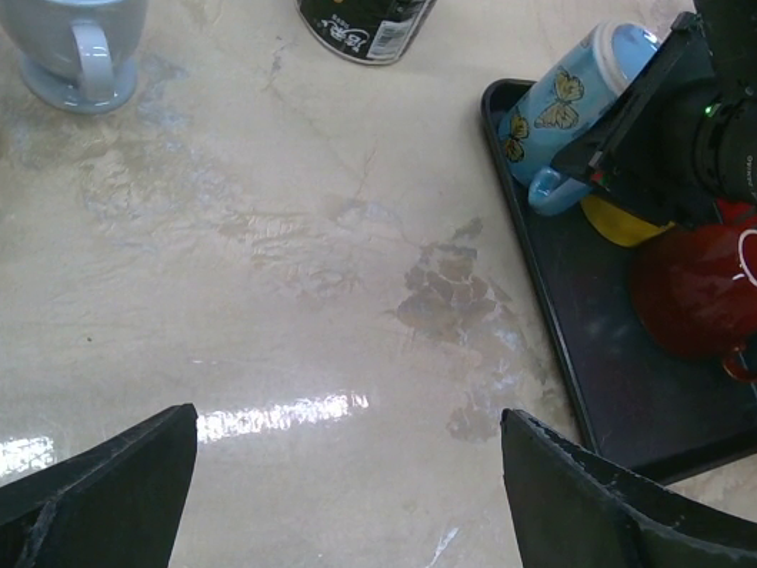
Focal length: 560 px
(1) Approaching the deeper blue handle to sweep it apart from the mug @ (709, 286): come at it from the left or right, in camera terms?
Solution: right
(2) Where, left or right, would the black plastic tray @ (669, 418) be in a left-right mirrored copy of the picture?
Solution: left
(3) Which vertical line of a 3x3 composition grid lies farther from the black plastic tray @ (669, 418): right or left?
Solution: left
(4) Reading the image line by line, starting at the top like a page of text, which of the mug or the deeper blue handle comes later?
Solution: the mug
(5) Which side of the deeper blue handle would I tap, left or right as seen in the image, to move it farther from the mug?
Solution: right
